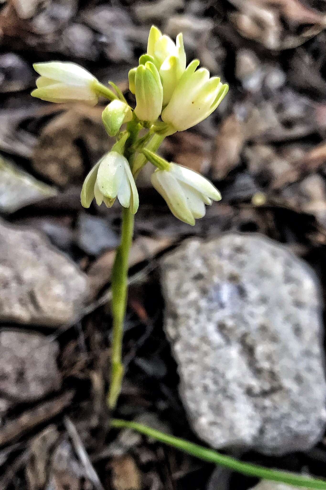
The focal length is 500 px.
Estimate, in the real 3D scene, the distance from the white flower cluster at (151, 104) to the green stem at (119, 304). Answer in a sentence. A straight line from the white flower cluster at (151, 104) to the green stem at (119, 304) would be 56 millimetres long.
Find the distance between the point at (56, 338) and the camera. Answer in a sentence. The range from the camera to the point at (56, 338) is 159 millimetres.
I want to know how far the drooping bell-shaped flower at (182, 188) is from the camera. Answer in a sentence. The z-distance from the camera to the drooping bell-shaped flower at (182, 188) is 116 millimetres.
How far away from the viewer does the green stem at (119, 304) sit? Answer in a sentence. The estimated depth of the green stem at (119, 304) from the camera is 136 millimetres.
I want to know how far the white flower cluster is from the camera. Answer in a sentence. Measured from the camera, the white flower cluster is 104 millimetres away.
please estimate depth for the point at (176, 190)
Answer in a sentence. Measured from the camera, the point at (176, 190) is 114 millimetres away.
